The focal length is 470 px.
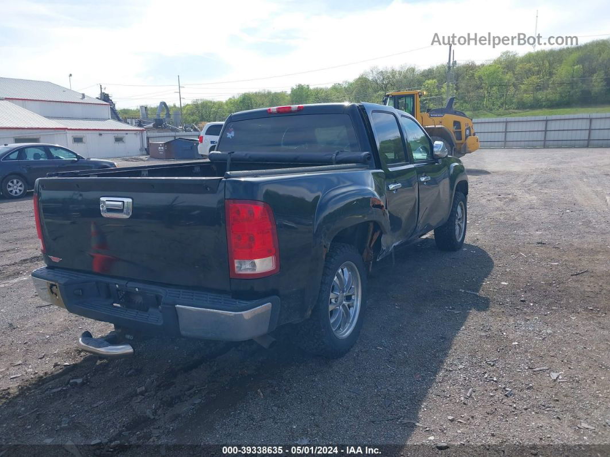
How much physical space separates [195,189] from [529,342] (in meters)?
2.97

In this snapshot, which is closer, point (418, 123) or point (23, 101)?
point (418, 123)

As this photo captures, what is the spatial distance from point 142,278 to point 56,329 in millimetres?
1838

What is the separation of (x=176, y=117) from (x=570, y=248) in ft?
201

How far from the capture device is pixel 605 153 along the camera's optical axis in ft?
84.6

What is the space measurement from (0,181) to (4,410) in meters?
12.0

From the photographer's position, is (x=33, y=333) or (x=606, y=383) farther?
(x=33, y=333)

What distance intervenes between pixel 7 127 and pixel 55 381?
102 ft

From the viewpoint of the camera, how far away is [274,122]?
185 inches

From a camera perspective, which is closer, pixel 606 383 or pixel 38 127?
pixel 606 383

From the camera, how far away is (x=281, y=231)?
2.90 metres

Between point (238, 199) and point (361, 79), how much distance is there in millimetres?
65343

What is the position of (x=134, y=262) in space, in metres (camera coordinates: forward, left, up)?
(3.13, 1.13, -0.23)

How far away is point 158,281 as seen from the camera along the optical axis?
3.07m

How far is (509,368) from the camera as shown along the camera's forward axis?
3.50 metres

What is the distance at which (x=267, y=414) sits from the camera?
2.99m

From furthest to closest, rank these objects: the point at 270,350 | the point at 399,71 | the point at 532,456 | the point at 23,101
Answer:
the point at 399,71 > the point at 23,101 > the point at 270,350 > the point at 532,456

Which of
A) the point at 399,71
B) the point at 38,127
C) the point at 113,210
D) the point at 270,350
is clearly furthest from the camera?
the point at 399,71

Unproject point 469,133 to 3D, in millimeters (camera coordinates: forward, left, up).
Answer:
(20187, -7000, 4071)

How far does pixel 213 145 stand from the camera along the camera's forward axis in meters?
5.35

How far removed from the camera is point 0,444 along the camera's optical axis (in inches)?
108

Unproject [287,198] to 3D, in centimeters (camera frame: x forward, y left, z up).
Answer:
(297, 11, 19)

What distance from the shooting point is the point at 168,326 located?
2.90 metres
